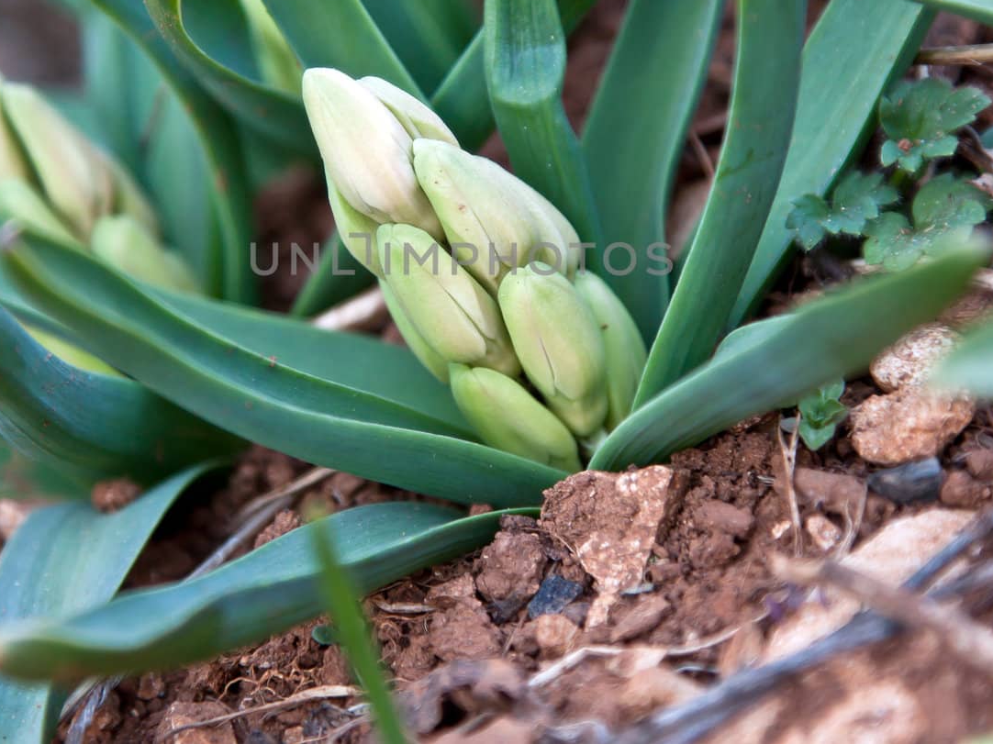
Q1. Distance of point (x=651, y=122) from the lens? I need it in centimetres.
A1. 22.3 cm

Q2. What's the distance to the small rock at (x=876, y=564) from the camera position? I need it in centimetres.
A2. 17.5 cm

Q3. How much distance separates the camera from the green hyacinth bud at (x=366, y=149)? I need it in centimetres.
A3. 18.5 cm

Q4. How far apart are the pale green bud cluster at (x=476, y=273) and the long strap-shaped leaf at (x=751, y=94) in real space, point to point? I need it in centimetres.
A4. 4.4 cm

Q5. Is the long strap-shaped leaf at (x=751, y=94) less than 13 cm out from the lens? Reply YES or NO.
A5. NO

